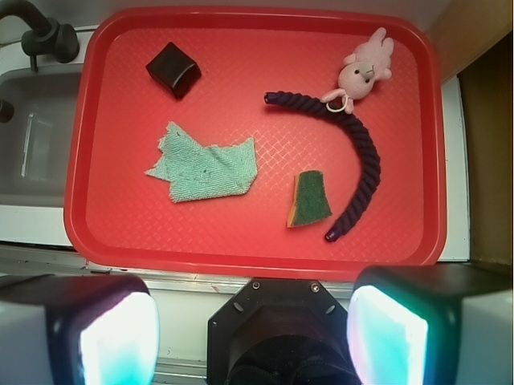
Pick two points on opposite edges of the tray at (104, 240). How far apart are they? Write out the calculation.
Physical size ≈ 40.8 cm
Edges: (73, 133), (442, 152)
Apparent size = √((442 - 73)² + (152 - 133)²) = 369 px
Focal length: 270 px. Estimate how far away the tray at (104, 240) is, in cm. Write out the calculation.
Depth = focal length · physical size / apparent size = 270 · 40.8 / 369 = 29.9 cm
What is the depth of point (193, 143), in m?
0.288
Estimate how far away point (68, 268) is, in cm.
28.8
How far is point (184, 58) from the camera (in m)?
0.283
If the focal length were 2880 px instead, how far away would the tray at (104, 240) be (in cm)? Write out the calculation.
Depth = focal length · physical size / apparent size = 2880 · 40.8 / 369 = 318.4 cm
